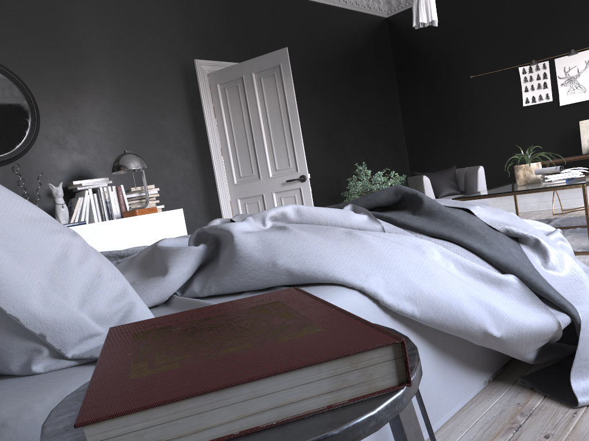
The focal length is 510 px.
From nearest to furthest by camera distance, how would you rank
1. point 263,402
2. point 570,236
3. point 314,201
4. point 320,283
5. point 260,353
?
point 263,402
point 260,353
point 320,283
point 570,236
point 314,201

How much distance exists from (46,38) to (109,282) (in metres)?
4.39

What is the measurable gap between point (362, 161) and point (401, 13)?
270cm

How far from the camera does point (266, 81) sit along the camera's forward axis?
557cm

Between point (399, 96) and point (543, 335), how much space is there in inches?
301

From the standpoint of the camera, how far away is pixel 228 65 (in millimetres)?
6108

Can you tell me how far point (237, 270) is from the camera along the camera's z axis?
1.47 metres

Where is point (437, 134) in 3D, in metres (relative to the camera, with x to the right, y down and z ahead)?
(2.35, -1.59, 8.40)

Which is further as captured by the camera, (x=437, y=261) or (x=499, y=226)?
(x=499, y=226)

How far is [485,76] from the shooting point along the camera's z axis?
303 inches

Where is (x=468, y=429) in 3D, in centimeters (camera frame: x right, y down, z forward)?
(57, 65, 167)

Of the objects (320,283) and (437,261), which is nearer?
(320,283)

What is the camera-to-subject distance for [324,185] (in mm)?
7232

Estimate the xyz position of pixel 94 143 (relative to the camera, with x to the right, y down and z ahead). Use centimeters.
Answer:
(-192, -84, 489)

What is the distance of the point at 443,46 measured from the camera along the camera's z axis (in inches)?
318

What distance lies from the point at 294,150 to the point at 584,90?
4224 millimetres

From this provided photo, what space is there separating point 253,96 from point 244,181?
954mm

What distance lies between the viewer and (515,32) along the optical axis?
7.31 metres

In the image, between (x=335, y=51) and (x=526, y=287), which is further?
(x=335, y=51)

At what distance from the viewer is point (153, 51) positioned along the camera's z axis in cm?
542

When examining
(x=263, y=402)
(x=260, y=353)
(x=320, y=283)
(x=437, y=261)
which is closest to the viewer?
(x=263, y=402)

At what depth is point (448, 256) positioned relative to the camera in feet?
5.53

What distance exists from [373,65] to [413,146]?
152 cm
